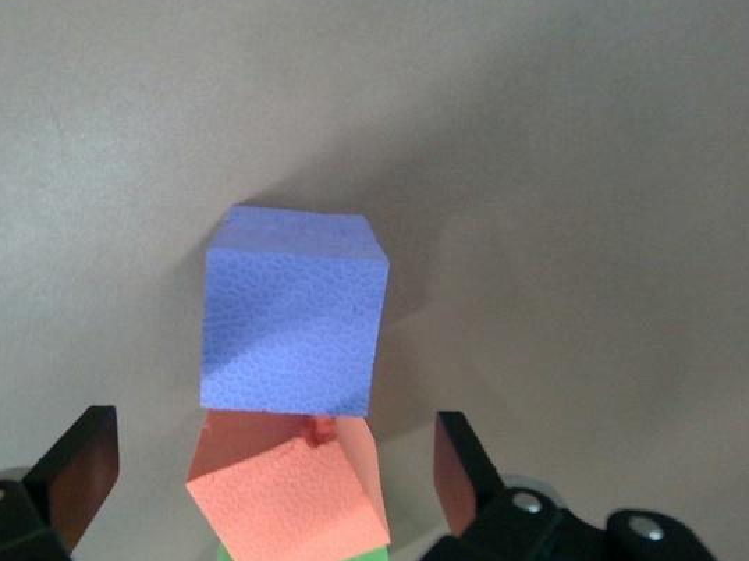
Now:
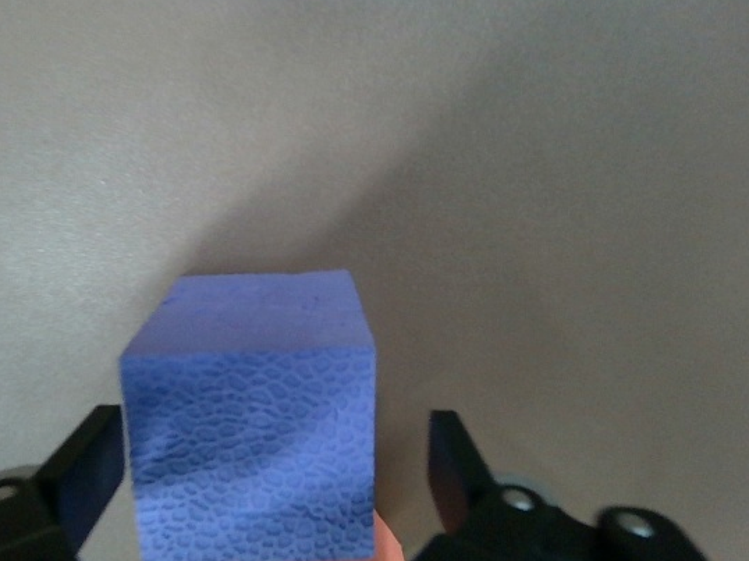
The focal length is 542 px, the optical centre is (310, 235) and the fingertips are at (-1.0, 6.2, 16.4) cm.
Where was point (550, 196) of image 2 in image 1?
[527, 178]
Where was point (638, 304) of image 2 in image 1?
[585, 267]
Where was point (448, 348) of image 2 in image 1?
[434, 286]
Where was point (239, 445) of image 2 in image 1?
[283, 322]
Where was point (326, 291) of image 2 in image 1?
[349, 227]
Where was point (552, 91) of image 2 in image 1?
[539, 96]
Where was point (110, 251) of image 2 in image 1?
[173, 190]
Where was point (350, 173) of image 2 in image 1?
[373, 142]
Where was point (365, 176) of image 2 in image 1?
[386, 145]
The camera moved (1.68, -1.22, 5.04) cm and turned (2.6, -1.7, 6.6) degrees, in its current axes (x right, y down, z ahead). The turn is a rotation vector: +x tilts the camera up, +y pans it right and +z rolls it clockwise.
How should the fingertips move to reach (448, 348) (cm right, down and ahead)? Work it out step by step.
In image 1: (434, 286)
Lens distortion: small
With the camera's turn undone = (434, 286) rotated by (-2.6, 1.7, -6.6) degrees = (458, 296)
Parallax in y = 296 - 348 = -52 px
Pixels from centre = 296 - 235 = 61 px
Depth = (focal length · move down - pixels from centre · move ahead) / parallax = (542 · (-1.22) - 61 · 5.04) / (-52) = (-661.24 - 307.44) / (-52) = -968.68 / (-52) = 18.6 cm
Right of the camera = (x - centre x) · depth / focal length = (448 - 310) · 18.6 / 542 = 4.7 cm
Down from the camera = (y - centre y) · depth / focal length = (348 - 235) · 18.6 / 542 = 3.9 cm
Offset = (right, down, depth) - fingertips = (4.7, 3.9, 18.6) - (-1.0, 6.2, 16.4) = (5.7, -2.3, 2.2) cm
Would closing now pinch that exact spot? no
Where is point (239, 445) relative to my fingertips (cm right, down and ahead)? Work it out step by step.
In image 1: (283, 322)
Lens distortion: small
With the camera's turn undone = (283, 322) rotated by (-2.6, 1.7, -6.6) degrees = (311, 349)
Parallax in y = 349 - 445 = -96 px
Pixels from centre = 349 - 235 = 114 px
Depth = (focal length · move down - pixels from centre · move ahead) / parallax = (542 · (-1.22) - 114 · 5.04) / (-96) = (-661.24 - 574.56) / (-96) = -1235.8 / (-96) = 12.9 cm
Right of the camera = (x - centre x) · depth / focal length = (239 - 310) · 12.9 / 542 = -1.7 cm
Down from the camera = (y - centre y) · depth / focal length = (445 - 235) · 12.9 / 542 = 5.0 cm
Offset = (right, down, depth) - fingertips = (-1.7, 5.0, 12.9) - (-1.0, 6.2, 16.4) = (-0.7, -1.2, -3.5) cm
Would closing now pinch that exact spot? maybe
